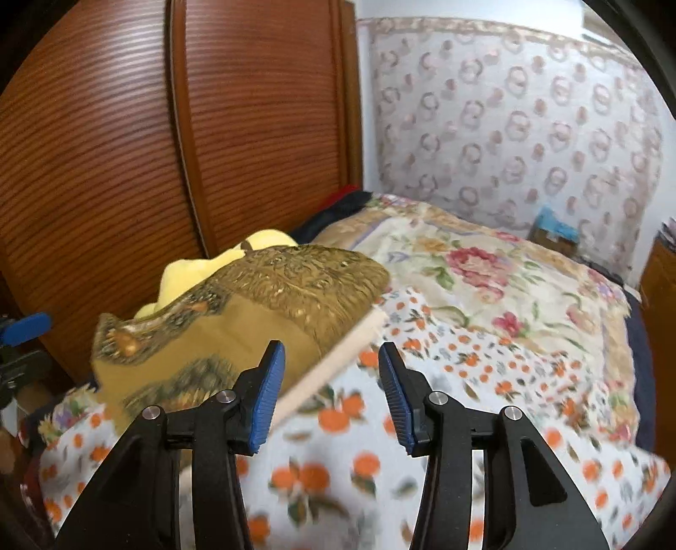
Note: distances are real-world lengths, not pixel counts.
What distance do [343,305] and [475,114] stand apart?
5.893 feet

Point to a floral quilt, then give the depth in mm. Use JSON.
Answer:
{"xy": [486, 275], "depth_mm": 785}

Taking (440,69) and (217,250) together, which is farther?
(440,69)

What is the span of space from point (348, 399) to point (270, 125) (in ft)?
2.756

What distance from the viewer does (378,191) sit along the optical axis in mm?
2113

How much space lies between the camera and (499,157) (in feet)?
4.333

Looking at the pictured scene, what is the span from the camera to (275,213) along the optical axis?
0.907 m

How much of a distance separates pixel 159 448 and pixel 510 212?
1.976 m

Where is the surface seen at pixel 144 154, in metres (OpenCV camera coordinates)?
(-0.492, -0.334, 0.500)

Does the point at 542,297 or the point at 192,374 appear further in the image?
the point at 542,297

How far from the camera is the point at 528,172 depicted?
1.232 m

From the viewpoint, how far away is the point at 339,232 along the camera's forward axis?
94.2cm

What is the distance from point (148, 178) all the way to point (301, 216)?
0.608 m

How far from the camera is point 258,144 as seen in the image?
2.426 feet

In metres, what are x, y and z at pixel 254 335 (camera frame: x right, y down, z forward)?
(-0.064, 0.045, 0.208)

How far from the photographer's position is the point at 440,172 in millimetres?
1667

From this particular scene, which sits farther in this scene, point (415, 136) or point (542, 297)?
point (415, 136)

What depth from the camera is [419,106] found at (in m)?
1.485
